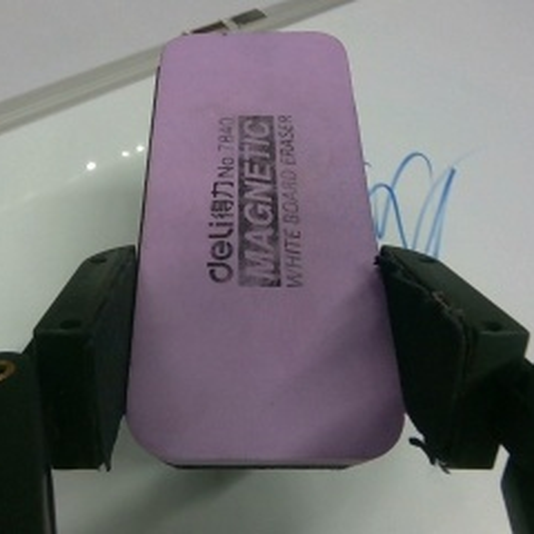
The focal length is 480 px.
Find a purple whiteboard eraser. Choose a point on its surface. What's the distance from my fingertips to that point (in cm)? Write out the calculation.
Where the fingertips would meet: at (255, 295), depth ≈ 11.2 cm
Purple whiteboard eraser: at (265, 390), depth ≈ 8.5 cm
Ahead = object depth - fingertip depth = 8.5 - 11.2 = -2.7 cm
Right of the fingertips ≈ -0.1 cm
Down from the fingertips ≈ 1.5 cm
Distance = √(ahead² + right² + down²) = √((-2.7)² + (-0.1)² + 1.5²) = 3.1 cm
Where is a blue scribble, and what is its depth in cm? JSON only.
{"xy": [383, 192], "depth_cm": 19.6}
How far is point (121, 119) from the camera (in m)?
0.208
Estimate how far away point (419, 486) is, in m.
0.138
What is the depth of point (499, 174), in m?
0.208
